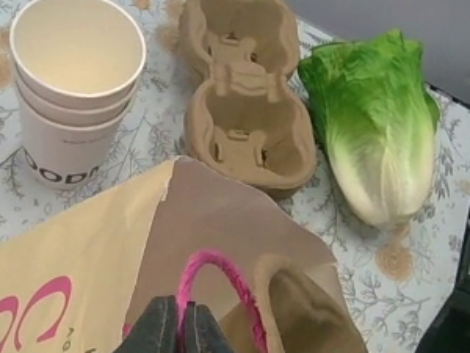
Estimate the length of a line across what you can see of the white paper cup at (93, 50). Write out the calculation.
Physical size ≈ 8.6 cm
Edges: (11, 50), (144, 50)
Size in pixels = 144 − 11 = 133 px
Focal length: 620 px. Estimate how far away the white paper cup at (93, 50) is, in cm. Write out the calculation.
Distance = focal length × physical size ÷ size in pixels = 620 × 8.6 ÷ 133 = 40.1 cm
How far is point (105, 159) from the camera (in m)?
0.537
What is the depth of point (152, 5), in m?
0.626
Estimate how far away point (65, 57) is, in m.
0.405
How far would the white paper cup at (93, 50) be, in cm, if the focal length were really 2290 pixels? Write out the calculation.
Distance = focal length × physical size ÷ size in pixels = 2290 × 8.6 ÷ 133 = 148.1 cm
